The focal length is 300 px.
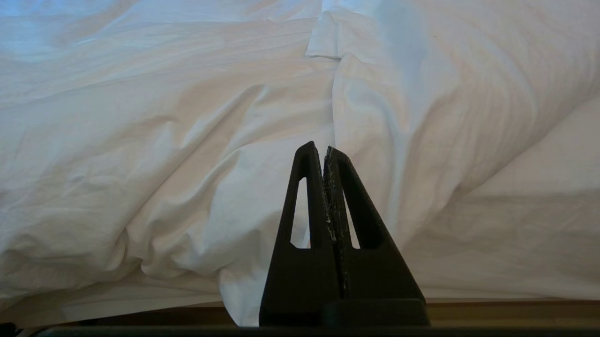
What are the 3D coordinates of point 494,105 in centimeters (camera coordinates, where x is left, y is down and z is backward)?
(-18.6, -6.3, -29.1)

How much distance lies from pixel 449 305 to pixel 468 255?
4.97 inches

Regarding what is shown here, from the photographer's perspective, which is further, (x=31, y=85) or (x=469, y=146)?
(x=31, y=85)

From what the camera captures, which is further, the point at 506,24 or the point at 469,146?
the point at 506,24

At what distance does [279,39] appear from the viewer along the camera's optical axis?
45.7 cm

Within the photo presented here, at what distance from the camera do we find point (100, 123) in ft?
0.961

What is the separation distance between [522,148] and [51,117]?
47.6 cm

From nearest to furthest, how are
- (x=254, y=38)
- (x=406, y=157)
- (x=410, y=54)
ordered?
(x=406, y=157)
(x=410, y=54)
(x=254, y=38)

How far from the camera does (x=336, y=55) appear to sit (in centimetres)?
40.0

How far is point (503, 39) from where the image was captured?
0.336m

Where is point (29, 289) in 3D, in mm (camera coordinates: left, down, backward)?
(288, 127, -323)

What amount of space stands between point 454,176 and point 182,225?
0.866 ft

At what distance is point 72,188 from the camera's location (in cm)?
27.8

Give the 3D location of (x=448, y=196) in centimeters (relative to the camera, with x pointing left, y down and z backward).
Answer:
(-13.6, 2.4, -28.0)

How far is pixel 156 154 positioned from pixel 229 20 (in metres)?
0.387

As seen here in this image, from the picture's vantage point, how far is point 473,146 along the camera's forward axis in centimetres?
28.1

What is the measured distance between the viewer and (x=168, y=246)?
1.007 ft

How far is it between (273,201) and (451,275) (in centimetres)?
29.6

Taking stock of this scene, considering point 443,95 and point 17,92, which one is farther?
point 17,92

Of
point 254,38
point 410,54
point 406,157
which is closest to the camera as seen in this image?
point 406,157

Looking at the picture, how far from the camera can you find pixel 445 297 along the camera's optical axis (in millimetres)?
452

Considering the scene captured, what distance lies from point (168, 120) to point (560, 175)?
1.416 ft

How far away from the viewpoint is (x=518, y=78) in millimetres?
309
